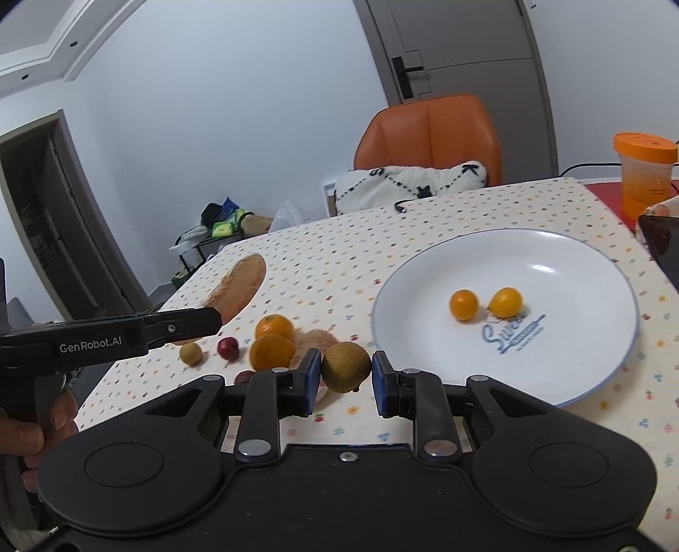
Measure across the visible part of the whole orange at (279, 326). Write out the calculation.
Real span: about 3.7 cm
Endpoints: (256, 325), (294, 328)
Apparent span = sqrt((294 - 256)^2 + (328 - 325)^2) = 38 px
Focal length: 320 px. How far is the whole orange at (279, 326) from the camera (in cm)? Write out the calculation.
Distance = focal length * real span / apparent span = 320 * 3.7 / 38 = 31.2 cm
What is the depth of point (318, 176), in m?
1.793
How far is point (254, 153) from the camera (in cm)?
177.6
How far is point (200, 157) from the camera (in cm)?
184.1
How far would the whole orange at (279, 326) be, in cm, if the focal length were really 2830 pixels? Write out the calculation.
Distance = focal length * real span / apparent span = 2830 * 3.7 / 38 = 275.6 cm
